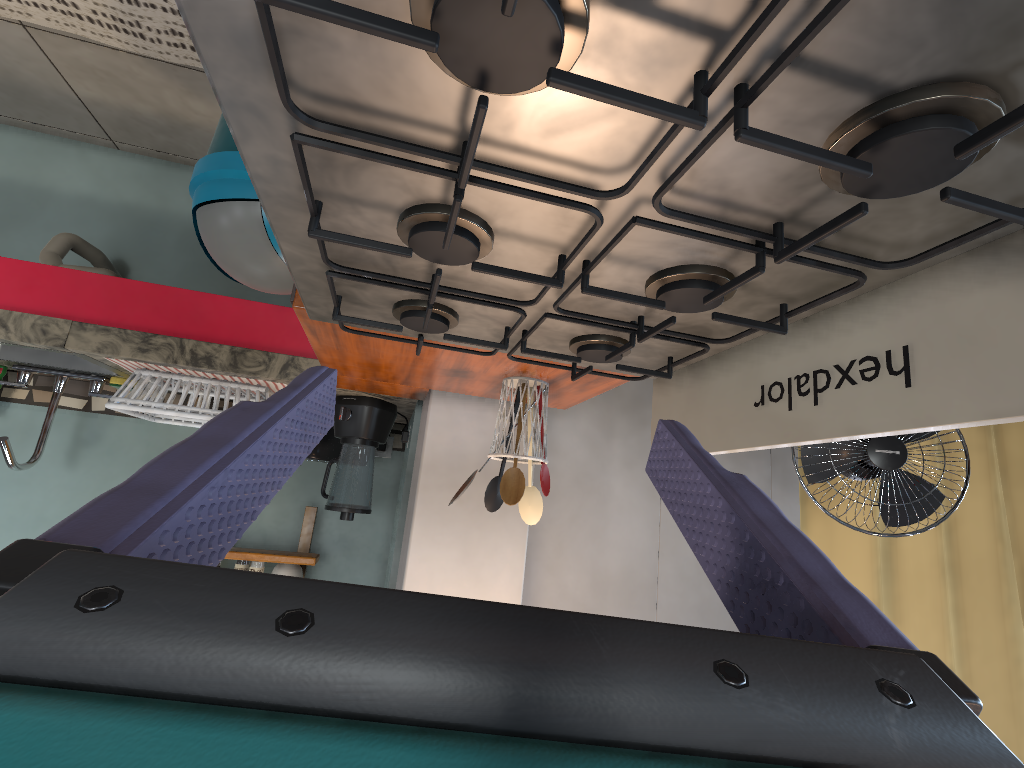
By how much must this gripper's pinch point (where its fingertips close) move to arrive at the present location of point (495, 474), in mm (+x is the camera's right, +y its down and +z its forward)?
(-37, 219, 1117)

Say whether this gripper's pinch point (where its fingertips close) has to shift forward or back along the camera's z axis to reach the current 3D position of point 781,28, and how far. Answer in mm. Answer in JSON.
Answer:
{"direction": "forward", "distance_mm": 51}

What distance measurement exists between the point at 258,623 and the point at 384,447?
1.96 metres

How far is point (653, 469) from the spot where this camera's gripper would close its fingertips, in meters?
0.07

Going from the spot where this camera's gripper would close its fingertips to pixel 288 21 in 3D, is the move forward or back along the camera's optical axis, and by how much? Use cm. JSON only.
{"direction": "forward", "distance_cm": 7.7}

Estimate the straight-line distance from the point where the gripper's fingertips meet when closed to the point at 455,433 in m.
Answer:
1.13

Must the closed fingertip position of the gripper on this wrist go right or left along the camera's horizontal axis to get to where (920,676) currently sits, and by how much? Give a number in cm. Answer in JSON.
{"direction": "right", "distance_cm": 6.6}

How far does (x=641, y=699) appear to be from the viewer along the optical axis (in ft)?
0.21

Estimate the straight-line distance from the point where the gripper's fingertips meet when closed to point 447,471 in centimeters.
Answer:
112.0

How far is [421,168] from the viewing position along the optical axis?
37.4 centimetres

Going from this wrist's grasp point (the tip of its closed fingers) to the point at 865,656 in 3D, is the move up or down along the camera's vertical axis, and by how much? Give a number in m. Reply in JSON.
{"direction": "down", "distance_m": 0.026}

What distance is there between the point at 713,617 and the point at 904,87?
1767 millimetres

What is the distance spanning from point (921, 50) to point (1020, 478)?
2.22 m

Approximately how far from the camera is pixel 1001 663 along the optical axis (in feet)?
5.09

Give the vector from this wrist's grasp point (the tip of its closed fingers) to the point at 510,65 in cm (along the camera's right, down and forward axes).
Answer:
(0.5, -18.5, 6.6)

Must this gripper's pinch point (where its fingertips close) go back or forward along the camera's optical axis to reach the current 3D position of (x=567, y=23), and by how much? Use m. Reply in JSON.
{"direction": "forward", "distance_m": 0.049}

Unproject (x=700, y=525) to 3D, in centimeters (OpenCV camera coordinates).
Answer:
(5.8, 4.4, 15.8)

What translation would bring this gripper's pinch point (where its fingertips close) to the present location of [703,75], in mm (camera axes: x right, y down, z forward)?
(113, -187, 78)

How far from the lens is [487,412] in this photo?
1.35 m

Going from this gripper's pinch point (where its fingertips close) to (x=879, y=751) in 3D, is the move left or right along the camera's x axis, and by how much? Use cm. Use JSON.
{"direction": "right", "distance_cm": 5.1}
